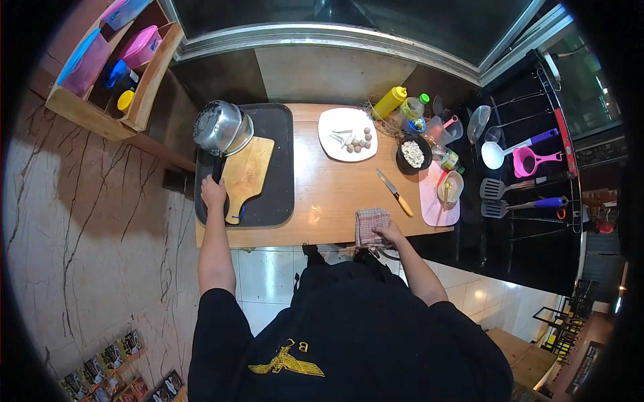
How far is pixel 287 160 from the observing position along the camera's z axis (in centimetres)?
68.1

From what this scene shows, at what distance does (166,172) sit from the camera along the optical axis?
0.670 m

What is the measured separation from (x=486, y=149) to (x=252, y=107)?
84.2 centimetres

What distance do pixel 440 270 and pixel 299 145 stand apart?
4.915 feet

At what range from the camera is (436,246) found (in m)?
0.911

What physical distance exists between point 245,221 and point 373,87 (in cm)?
66.9

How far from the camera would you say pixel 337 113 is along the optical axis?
722 millimetres

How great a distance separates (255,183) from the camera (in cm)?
64.0

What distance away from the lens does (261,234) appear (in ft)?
2.176

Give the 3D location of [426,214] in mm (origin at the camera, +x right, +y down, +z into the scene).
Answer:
(433, 14, 750)

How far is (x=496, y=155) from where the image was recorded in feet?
1.563

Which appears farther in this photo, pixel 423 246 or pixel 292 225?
pixel 423 246

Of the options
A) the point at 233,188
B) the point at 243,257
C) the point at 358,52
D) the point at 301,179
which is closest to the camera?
the point at 358,52

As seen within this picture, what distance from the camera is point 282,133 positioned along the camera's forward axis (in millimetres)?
689

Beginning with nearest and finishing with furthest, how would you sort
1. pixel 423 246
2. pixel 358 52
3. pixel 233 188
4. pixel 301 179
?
pixel 358 52 < pixel 233 188 < pixel 301 179 < pixel 423 246

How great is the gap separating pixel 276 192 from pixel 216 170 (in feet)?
0.705

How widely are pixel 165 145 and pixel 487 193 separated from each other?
1081 mm

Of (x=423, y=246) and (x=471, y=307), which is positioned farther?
(x=471, y=307)

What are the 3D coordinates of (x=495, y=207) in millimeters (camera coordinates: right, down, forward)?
(584, -12, 493)

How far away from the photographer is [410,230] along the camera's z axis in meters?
0.737

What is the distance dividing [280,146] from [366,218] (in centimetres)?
39.0

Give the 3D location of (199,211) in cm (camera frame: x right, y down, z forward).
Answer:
(-41.4, 0.4, 63.0)

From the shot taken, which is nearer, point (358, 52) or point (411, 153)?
point (358, 52)
